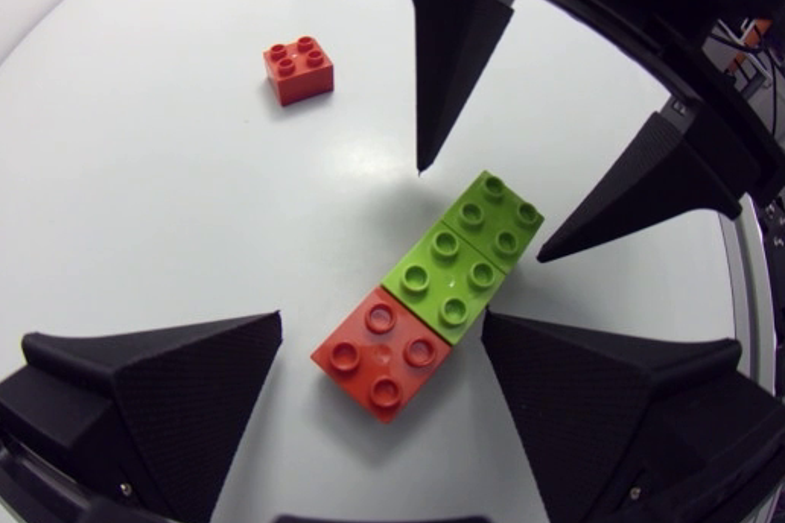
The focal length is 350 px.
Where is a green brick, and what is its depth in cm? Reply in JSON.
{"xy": [444, 280], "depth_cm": 10.9}
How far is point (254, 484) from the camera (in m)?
0.10
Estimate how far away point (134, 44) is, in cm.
19.9
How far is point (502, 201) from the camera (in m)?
0.12
